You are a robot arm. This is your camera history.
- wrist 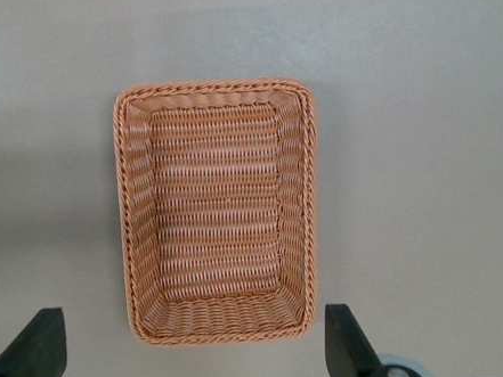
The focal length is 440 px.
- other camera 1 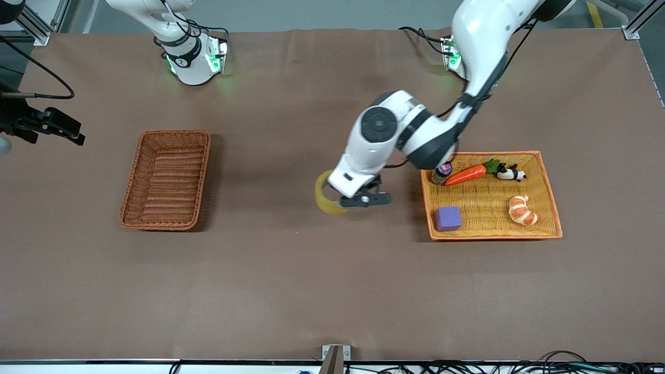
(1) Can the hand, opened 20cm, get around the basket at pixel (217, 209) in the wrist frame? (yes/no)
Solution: no
